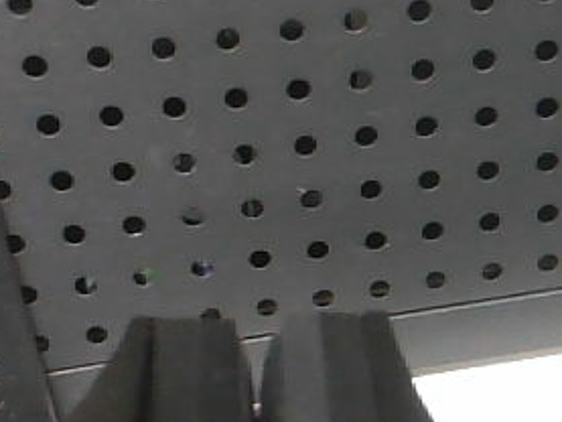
(1) At what distance from the camera does the spot at (171, 163) appear, in cm? No need to be exact. Tell me briefly.
Solution: It's roughly 25 cm from the lens.
(2) How far is the spot at (483, 327) from where the picture was taken, in cm? No need to be exact. Tell me briefly.
Solution: Estimated at 29 cm.
(3) How far off is the spot at (254, 262) from whoever took this picture, in cm? No need to be exact. Tell me briefly.
Solution: About 28 cm.
(4) What is the distance between the camera and the spot at (270, 167), in cm? No need to be exact. Tell me briefly.
Solution: Around 26 cm.
(5) Between the spot at (483, 327) and the spot at (147, 159), what's the distance, in cm? No need to be exact. Tell me briefly.
Solution: ~11 cm
(6) What depth does the camera see the spot at (147, 159) at, in cm? No need to be exact. Tell me briefly.
Solution: Maybe 25 cm.
